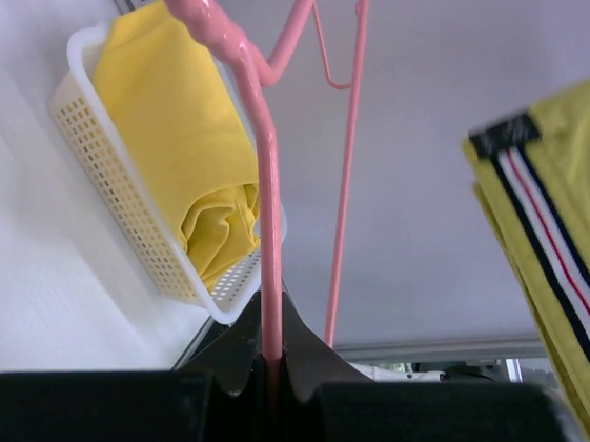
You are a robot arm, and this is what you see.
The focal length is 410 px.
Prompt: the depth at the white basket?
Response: around 41.2 centimetres

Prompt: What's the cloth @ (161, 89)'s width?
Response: around 10.9 centimetres

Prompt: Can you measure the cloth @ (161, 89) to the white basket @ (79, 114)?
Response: around 10.3 centimetres

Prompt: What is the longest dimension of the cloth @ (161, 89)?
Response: around 26.9 centimetres

